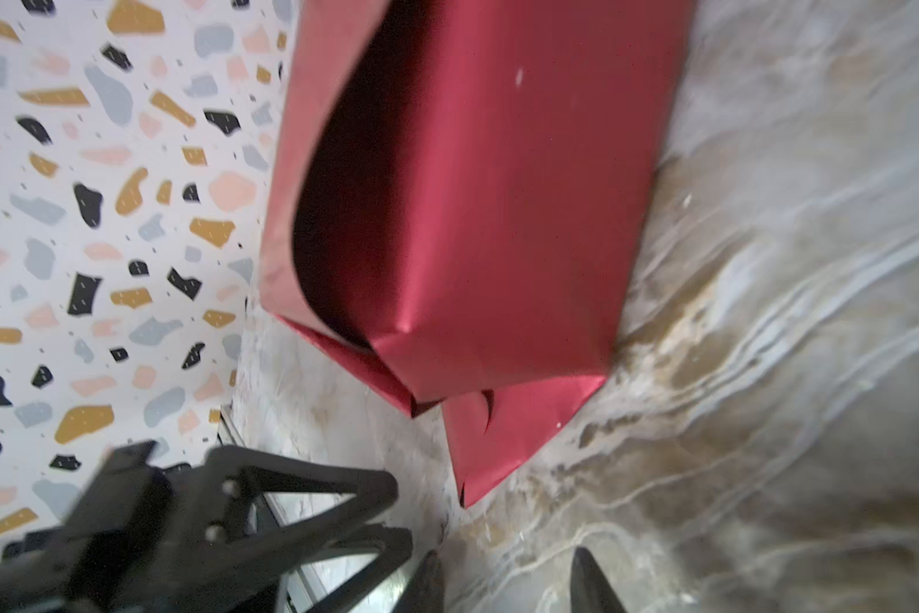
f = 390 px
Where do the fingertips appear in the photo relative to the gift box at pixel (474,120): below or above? The fingertips appear below the gift box at pixel (474,120) in the photo.
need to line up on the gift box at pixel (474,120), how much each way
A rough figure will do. The alignment correction needed for the gift box in the gripper's own frame is 0 inches left and 4 inches up.
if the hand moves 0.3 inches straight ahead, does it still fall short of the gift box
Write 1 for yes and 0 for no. 1
